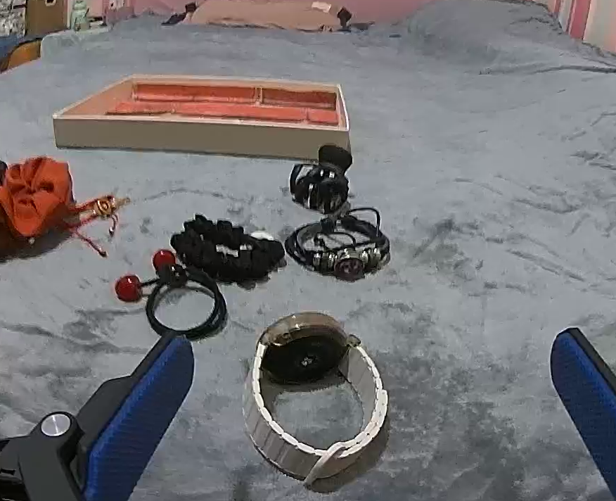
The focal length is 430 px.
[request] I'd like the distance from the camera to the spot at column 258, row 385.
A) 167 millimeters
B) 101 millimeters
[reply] A
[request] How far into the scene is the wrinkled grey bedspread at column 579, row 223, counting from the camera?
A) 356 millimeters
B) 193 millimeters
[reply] A
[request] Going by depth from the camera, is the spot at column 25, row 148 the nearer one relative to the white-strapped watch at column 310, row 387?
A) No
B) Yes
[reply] A
